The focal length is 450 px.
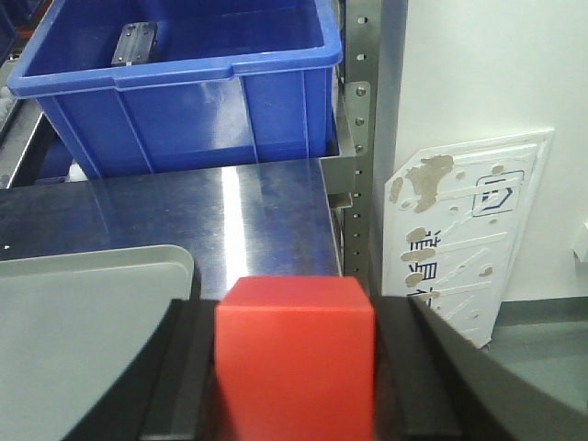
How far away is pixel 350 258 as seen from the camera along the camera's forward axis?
89.4 cm

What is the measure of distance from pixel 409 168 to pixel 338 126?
266 millimetres

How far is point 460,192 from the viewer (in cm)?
89.3

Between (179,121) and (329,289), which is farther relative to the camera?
(179,121)

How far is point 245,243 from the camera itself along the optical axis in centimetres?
46.7

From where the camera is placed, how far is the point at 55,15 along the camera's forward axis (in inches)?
22.58

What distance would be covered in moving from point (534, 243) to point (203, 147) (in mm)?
833

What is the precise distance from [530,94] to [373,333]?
2.716ft

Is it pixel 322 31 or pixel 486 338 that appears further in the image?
pixel 486 338

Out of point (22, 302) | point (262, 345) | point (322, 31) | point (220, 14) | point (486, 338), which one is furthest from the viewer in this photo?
point (486, 338)

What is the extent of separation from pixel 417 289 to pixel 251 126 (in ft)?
2.213

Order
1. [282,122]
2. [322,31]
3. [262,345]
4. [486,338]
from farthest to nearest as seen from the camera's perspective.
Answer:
[486,338] > [282,122] > [322,31] > [262,345]

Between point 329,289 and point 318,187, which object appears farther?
point 318,187

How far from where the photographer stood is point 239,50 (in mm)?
767

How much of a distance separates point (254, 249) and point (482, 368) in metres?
0.387

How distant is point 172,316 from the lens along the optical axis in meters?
0.103

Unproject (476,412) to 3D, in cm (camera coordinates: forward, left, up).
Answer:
(6.9, -2.7, -3.1)

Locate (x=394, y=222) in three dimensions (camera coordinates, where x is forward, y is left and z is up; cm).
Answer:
(91.4, -20.1, -3.7)

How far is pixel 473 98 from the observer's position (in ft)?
2.588

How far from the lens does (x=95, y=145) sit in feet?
1.797

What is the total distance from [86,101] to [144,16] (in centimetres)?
40.6

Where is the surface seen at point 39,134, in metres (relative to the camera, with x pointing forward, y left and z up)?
(0.664, 0.367, 0.101)

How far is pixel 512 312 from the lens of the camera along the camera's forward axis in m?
1.223
